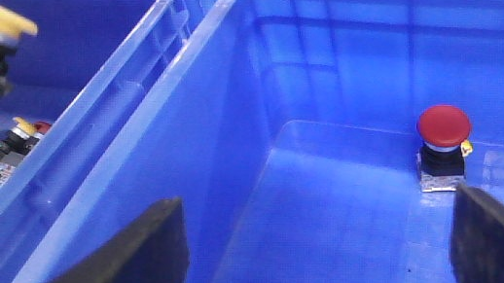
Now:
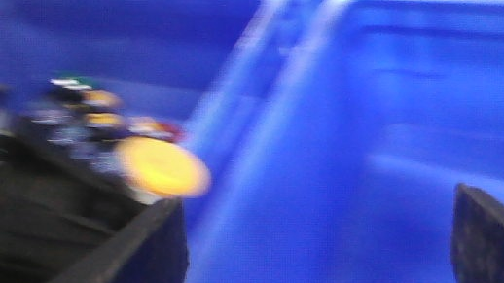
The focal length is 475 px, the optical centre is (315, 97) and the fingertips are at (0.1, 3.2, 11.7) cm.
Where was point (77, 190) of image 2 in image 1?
out of view
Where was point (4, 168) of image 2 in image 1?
out of view
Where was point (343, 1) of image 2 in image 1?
out of view
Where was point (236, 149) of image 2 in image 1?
[113, 139]
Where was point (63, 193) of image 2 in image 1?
out of view
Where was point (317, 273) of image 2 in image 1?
[202, 271]
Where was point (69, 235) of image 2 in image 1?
out of view
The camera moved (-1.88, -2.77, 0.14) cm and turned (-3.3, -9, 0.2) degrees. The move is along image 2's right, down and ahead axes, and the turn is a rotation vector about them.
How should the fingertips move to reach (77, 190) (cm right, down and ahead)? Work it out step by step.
In image 1: out of view, so can't triangulate
Estimated depth ≈ 23.0 cm
Right of the camera ≈ -11.4 cm
Down from the camera ≈ 4.4 cm
From the fingertips = (right, down, depth) − fingertips = (-11.4, 4.4, 23.0) − (0.1, 3.2, 11.7) = (-11.5, 1.2, 11.3) cm
Is that point where the fingertips would close? no
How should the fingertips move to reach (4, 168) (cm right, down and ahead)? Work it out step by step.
In image 1: out of view, so can't triangulate
Estimated depth ≈ 22.7 cm
Right of the camera ≈ -14.7 cm
Down from the camera ≈ 3.3 cm
From the fingertips = (right, down, depth) − fingertips = (-14.7, 3.3, 22.7) − (0.1, 3.2, 11.7) = (-14.8, 0.1, 11.0) cm
Is that point where the fingertips would close? no
